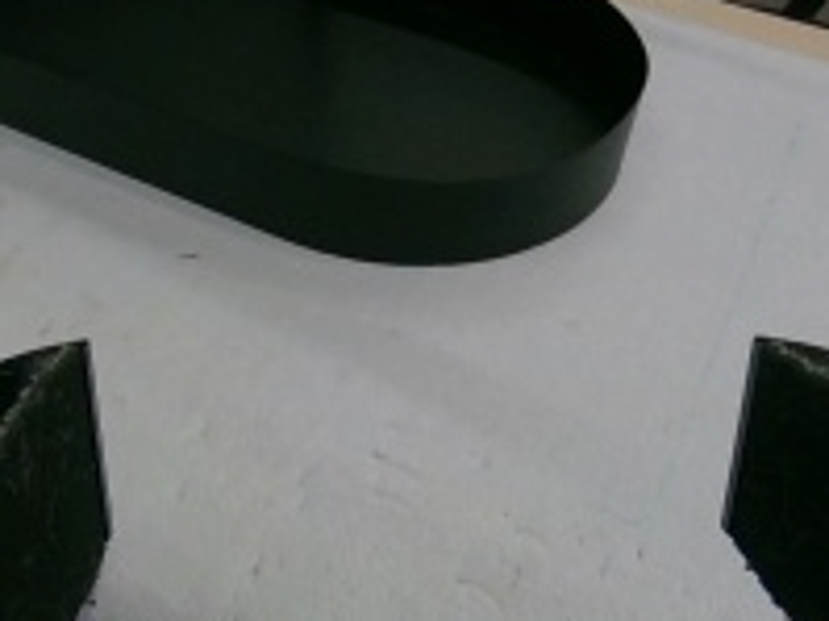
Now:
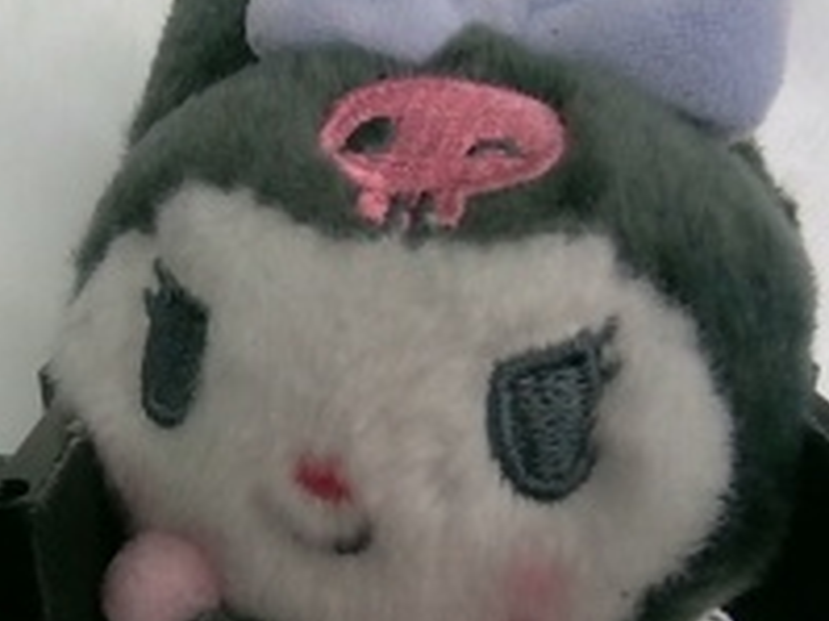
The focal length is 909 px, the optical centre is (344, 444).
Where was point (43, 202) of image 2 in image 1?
out of view
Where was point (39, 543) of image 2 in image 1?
on the gripper
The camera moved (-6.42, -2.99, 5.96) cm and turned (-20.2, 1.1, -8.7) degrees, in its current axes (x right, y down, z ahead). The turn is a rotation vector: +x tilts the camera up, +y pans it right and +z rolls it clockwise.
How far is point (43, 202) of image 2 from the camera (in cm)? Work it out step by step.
Same point in image 1: out of view, so can't triangulate
Estimated depth ≈ 13.2 cm
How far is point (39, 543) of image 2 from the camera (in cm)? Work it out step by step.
Same point in image 1: it moves with the camera, so can't triangulate
Estimated depth ≈ 7.3 cm
